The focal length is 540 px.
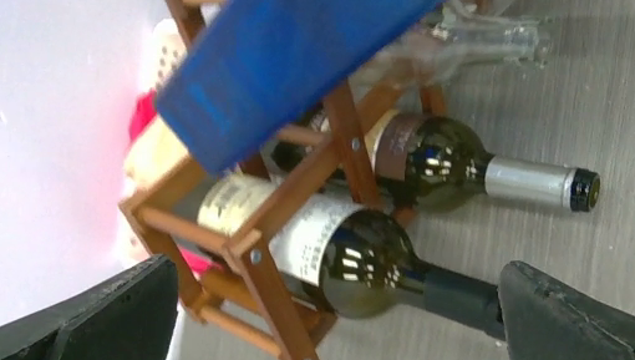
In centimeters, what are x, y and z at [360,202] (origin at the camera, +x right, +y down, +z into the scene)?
(3.1, 1.6, 38.2)

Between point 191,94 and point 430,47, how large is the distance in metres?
0.149

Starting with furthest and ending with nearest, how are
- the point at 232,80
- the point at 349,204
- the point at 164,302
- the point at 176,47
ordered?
the point at 176,47
the point at 349,204
the point at 232,80
the point at 164,302

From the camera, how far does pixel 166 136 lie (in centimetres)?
58.6

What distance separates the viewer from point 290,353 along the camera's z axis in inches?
13.96

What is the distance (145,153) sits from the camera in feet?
1.939

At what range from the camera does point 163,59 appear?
67.4 centimetres

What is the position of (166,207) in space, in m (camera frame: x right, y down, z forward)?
(-0.108, 0.020, 0.394)

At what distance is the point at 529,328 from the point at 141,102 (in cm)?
60.6

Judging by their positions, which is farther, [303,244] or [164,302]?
[303,244]

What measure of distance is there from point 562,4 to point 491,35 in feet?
0.538

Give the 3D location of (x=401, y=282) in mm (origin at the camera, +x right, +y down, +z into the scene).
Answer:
(51, 62, 321)

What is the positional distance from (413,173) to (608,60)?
0.593 feet

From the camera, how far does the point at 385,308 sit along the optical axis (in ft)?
1.088

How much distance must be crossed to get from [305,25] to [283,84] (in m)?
0.036

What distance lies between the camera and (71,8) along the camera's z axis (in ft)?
1.964

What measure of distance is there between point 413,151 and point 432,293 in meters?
0.116

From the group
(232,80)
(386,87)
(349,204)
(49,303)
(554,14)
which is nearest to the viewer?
(232,80)

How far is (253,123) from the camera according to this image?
0.285 m

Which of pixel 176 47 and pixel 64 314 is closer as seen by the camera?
pixel 64 314

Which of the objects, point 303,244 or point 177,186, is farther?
point 177,186

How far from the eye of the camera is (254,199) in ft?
1.265

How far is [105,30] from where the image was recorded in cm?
62.7
